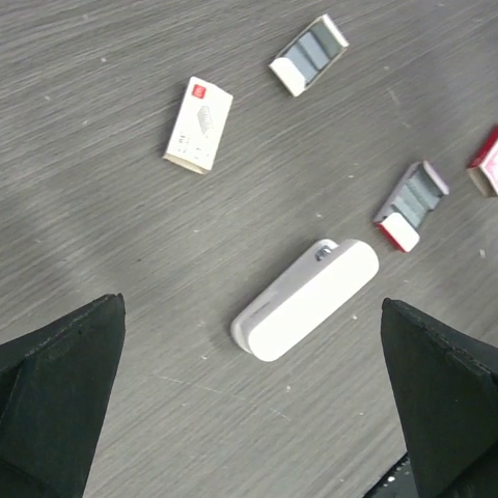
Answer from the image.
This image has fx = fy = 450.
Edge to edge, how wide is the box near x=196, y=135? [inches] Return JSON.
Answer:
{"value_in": 1.2}
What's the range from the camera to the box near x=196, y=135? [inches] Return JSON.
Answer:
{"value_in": 11.3}
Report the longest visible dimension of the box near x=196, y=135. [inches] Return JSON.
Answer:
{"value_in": 2.3}
